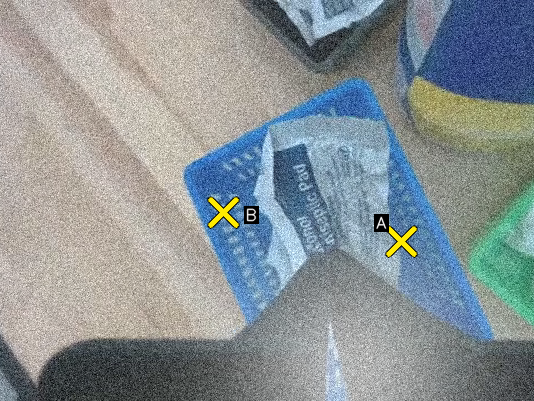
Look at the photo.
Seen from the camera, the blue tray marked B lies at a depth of 9 inches.
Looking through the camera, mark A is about 9 inches away.
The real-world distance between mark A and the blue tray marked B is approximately 5 inches.
